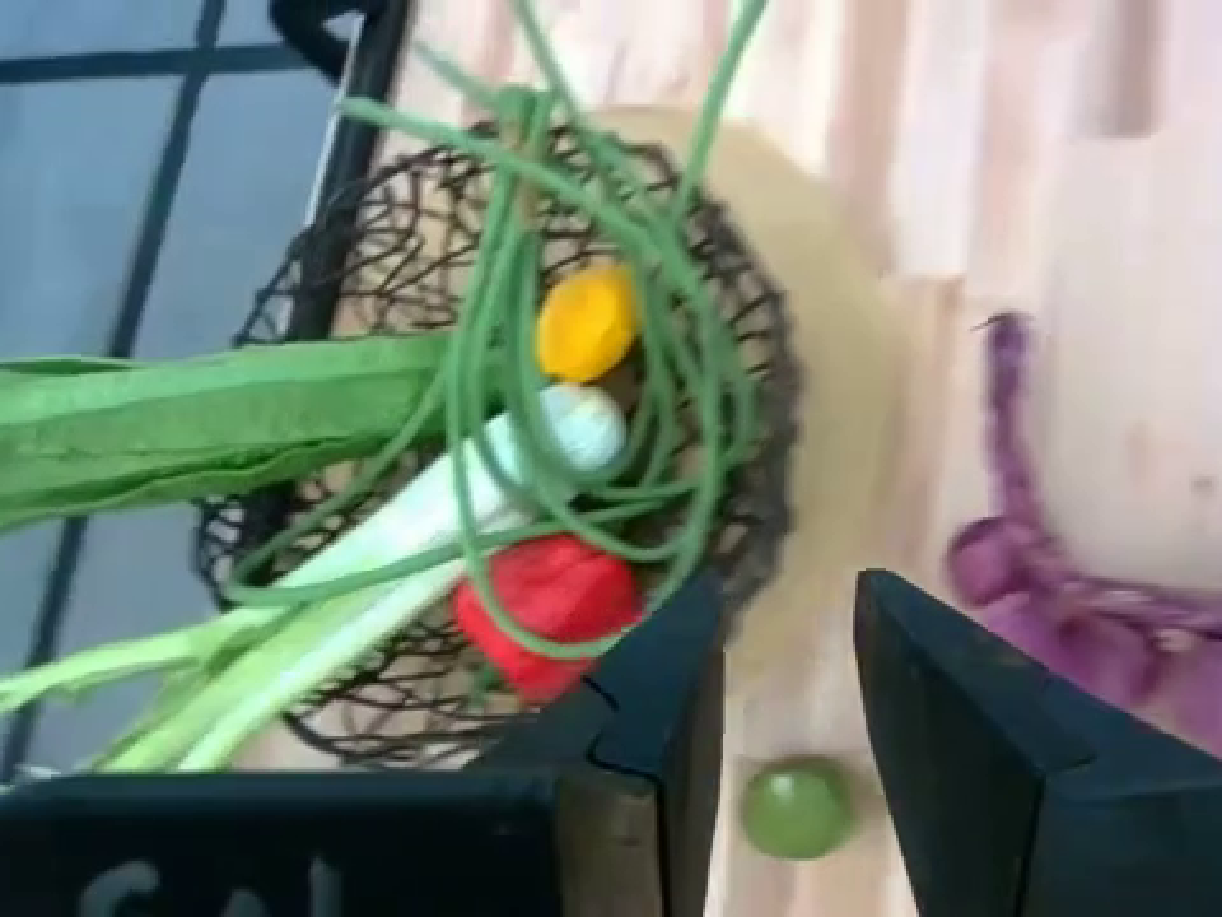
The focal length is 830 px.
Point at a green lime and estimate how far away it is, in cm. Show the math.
Position in the image: (795, 798)
Edges: (742, 810), (851, 810)
Size in pixels = 851 - 742 = 109 px
Actual size ~ 5.1 cm
Depth = focal length * actual size / size in pixels = 830 * 5.1 / 109 = 38.8 cm
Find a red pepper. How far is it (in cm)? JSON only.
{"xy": [563, 587], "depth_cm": 37.7}
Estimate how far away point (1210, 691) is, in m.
0.306
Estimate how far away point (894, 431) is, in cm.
43.1
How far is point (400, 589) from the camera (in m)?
0.379
